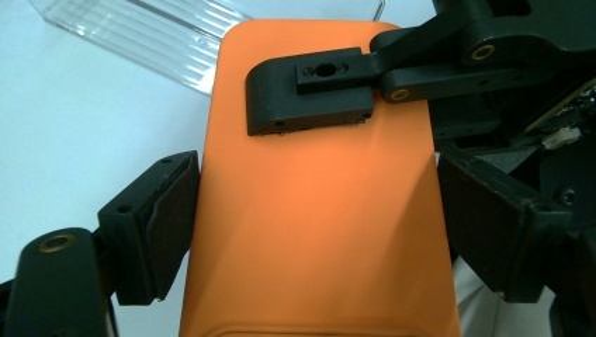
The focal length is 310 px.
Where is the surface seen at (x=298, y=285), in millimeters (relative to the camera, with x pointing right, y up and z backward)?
(0, -29, -77)

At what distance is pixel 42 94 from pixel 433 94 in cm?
27.3

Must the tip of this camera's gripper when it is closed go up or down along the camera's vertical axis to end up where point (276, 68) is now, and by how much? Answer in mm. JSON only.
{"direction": "up", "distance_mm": 32}

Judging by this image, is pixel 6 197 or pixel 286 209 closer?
pixel 286 209

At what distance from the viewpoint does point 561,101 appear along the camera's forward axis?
96 millimetres

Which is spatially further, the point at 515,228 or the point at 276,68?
the point at 276,68

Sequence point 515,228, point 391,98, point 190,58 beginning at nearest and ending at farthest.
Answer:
point 515,228 → point 391,98 → point 190,58

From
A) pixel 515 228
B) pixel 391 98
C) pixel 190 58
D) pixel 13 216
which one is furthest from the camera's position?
pixel 190 58

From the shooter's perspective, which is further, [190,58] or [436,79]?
[190,58]

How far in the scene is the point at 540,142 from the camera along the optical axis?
12.8cm

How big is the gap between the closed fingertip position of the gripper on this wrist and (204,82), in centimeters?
18.4

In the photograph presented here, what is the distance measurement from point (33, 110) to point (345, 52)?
250 mm

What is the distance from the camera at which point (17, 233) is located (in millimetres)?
195

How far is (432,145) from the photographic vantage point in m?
0.091

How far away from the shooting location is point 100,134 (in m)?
0.226

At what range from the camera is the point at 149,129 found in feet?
0.767

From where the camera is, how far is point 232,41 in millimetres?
104

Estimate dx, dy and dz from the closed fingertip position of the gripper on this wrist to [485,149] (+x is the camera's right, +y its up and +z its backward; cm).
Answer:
(6.8, 1.0, -1.4)

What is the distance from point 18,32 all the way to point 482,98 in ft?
1.085

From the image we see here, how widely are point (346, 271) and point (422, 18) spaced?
0.334 metres

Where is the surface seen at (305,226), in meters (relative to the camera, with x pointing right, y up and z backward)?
(0.002, -0.016, -0.082)

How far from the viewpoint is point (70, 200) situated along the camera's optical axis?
0.207 metres

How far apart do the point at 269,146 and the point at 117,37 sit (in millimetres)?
243

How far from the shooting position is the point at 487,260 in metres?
0.073

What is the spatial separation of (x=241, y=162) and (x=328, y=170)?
25 mm

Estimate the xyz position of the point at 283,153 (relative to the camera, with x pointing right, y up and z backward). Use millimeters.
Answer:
(-4, 4, -89)

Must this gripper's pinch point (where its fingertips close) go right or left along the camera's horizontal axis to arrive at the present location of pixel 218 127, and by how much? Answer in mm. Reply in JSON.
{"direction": "left", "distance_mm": 34}
